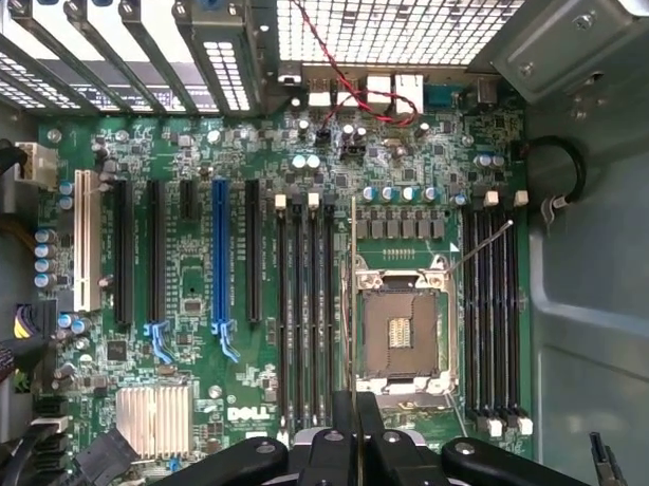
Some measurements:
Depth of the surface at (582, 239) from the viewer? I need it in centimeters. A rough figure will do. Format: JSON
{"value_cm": 24}
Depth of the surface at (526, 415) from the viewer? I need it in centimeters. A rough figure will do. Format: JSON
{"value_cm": 27}
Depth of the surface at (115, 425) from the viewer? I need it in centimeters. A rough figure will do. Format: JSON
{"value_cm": 26}
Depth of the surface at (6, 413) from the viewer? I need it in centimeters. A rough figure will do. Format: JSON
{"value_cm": 24}
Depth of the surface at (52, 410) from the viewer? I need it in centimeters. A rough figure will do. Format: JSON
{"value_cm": 25}
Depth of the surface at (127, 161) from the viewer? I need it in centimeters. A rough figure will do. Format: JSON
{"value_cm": 27}
